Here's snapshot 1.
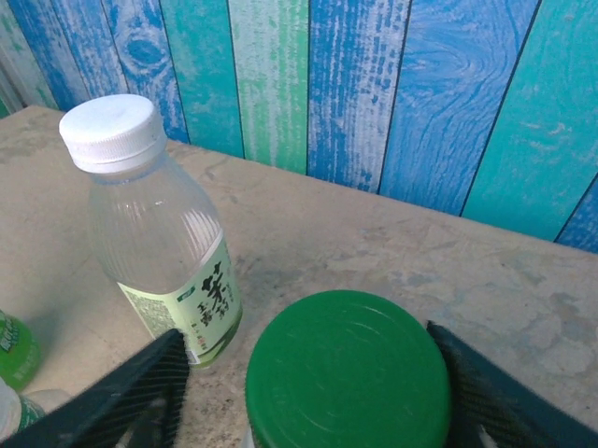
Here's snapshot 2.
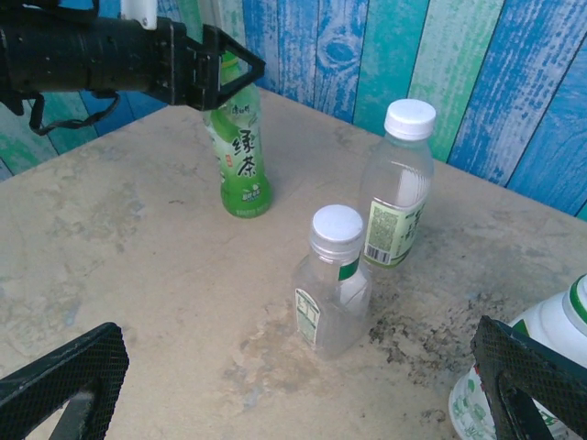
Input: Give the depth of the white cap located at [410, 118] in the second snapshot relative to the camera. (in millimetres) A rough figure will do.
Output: 286 millimeters
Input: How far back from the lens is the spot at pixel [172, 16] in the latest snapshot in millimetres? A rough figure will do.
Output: 716 millimeters
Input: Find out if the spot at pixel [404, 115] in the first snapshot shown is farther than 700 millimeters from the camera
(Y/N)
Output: N
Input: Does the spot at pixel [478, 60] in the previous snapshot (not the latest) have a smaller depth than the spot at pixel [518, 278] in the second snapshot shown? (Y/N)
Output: Y
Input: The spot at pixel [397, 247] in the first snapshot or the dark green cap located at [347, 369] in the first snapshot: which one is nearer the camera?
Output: the dark green cap located at [347, 369] in the first snapshot
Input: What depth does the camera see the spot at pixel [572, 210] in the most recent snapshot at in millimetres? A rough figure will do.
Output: 494 millimeters
